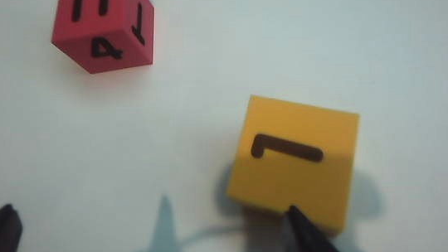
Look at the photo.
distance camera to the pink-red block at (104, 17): 241mm.
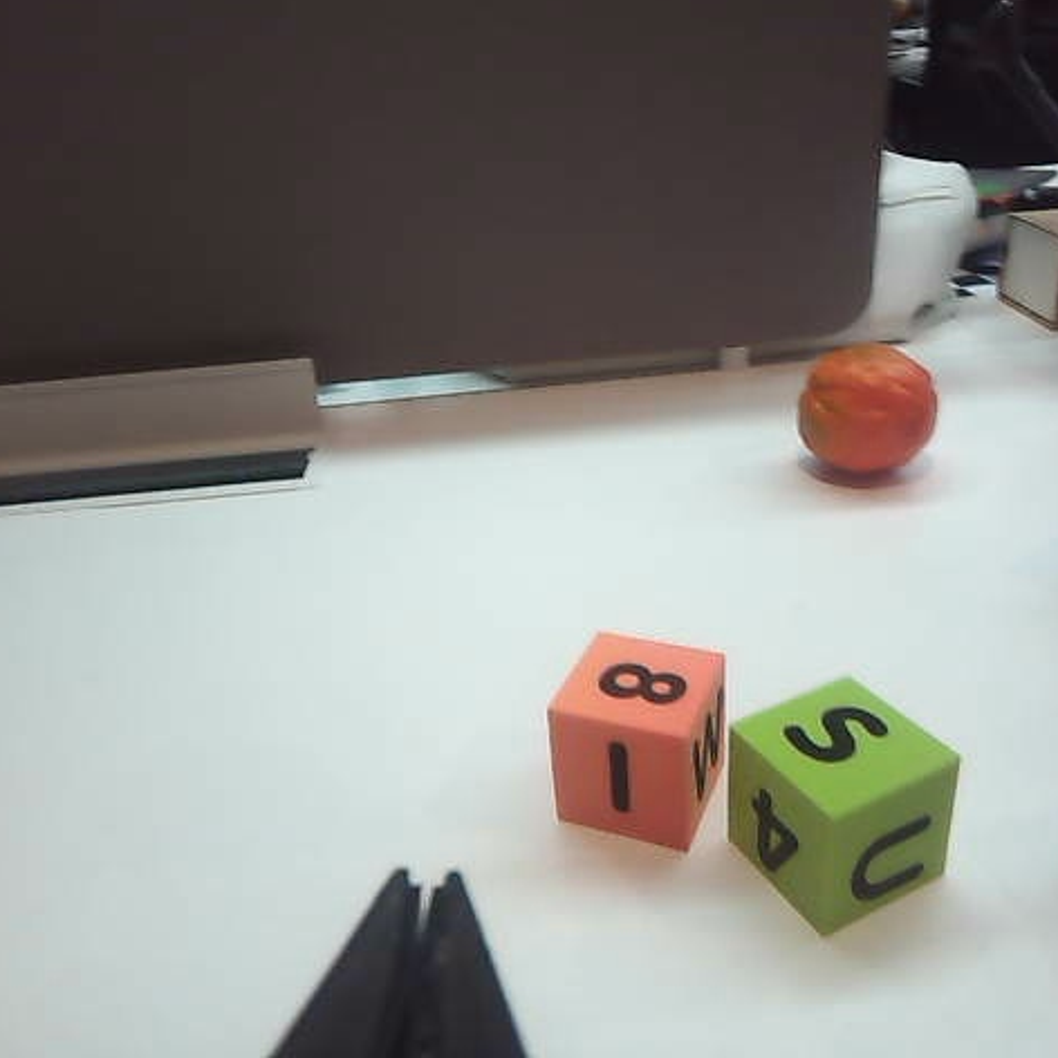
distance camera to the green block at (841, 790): 306mm.
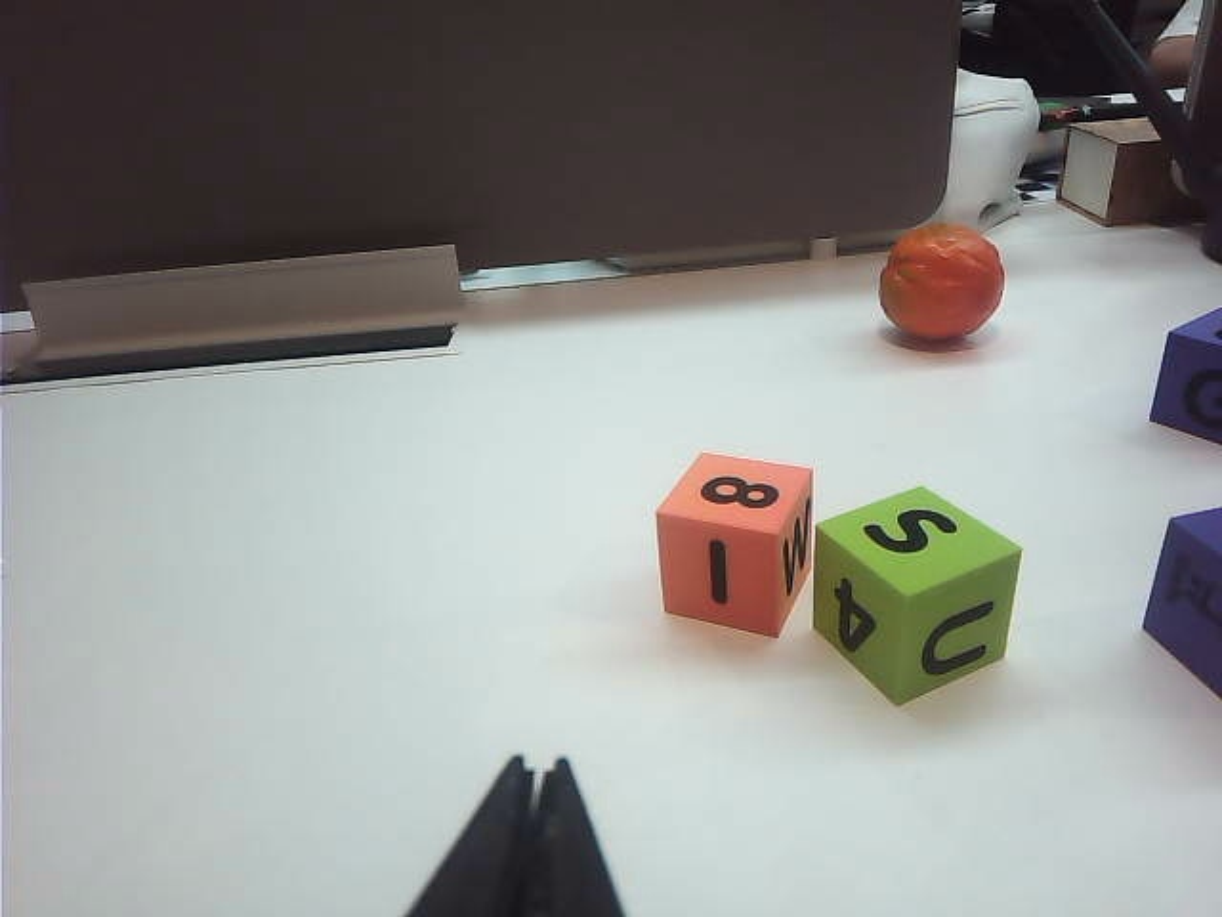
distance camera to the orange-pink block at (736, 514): 336mm.
